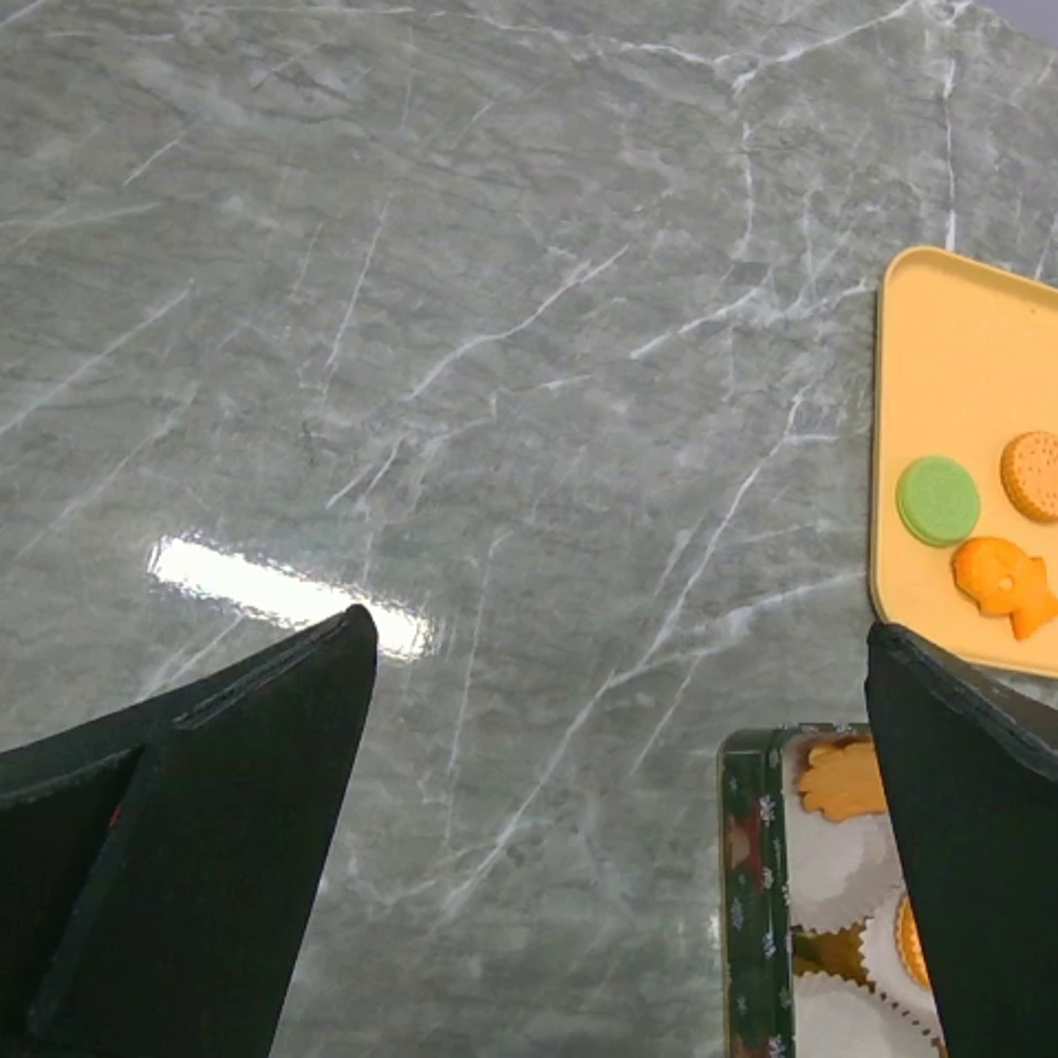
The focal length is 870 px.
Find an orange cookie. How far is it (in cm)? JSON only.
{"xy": [1043, 486], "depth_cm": 44.6}
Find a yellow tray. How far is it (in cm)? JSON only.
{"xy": [995, 353], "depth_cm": 47.3}
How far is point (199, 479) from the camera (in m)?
0.326
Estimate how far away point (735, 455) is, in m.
0.405
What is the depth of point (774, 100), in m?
0.468
